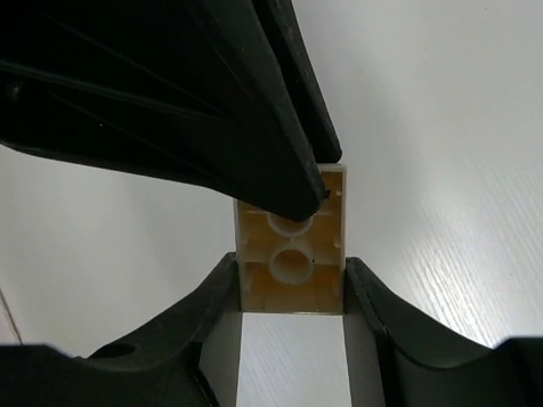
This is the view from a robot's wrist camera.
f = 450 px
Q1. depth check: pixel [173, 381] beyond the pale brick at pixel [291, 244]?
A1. nope

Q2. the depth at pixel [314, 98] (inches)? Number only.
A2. 4.4

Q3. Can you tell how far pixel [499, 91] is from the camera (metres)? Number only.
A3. 0.304

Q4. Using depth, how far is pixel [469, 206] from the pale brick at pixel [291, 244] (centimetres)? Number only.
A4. 22.8

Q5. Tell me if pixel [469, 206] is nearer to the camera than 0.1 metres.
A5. nope

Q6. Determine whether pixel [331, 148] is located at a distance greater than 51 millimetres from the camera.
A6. yep

